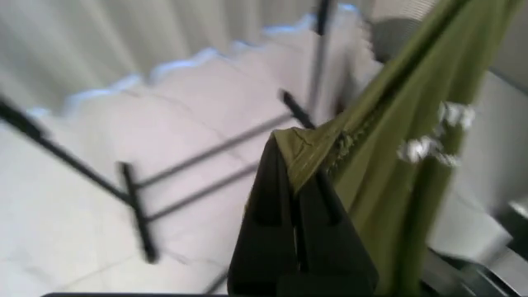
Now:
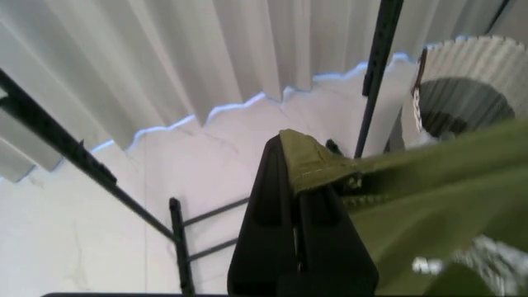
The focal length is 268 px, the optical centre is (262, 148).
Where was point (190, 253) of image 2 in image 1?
[149, 214]
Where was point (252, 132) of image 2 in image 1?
[204, 89]
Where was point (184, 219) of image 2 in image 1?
[137, 182]
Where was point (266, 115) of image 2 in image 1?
[218, 71]
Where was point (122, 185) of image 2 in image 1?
hidden
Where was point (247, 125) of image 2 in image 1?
[199, 83]
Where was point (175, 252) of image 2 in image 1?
[132, 216]
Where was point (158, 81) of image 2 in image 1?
[91, 34]
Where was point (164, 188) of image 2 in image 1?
[112, 152]
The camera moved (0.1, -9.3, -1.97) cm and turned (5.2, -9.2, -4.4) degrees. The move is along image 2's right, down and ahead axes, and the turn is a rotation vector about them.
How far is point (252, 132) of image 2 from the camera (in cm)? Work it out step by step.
In image 1: (204, 89)
Lens distortion: small
With the camera's turn undone = (204, 89) rotated by (-5.2, 9.2, 4.4) degrees = (252, 113)
Parallax in y = 113 - 132 = -19 px
Pixels from centre = 113 - 148 = -35 px
Depth = (focal length * move down - pixels from centre * move ahead) / parallax = (268 * (-9.3) - (-35) * (-1.97)) / (-19) = (-2492.4 - 68.95) / (-19) = -2561.35 / (-19) = 134.8 cm
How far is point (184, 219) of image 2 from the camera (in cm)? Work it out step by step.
In image 1: (137, 182)
Lens distortion: small
With the camera's turn undone = (137, 182) rotated by (-5.2, 9.2, 4.4) degrees = (182, 197)
Parallax in y = 197 - 219 = -22 px
Pixels from centre = 197 - 148 = 49 px
Depth = (focal length * move down - pixels from centre * move ahead) / parallax = (268 * (-9.3) - 49 * (-1.97)) / (-22) = (-2492.4 - (-96.53)) / (-22) = -2395.87 / (-22) = 108.9 cm
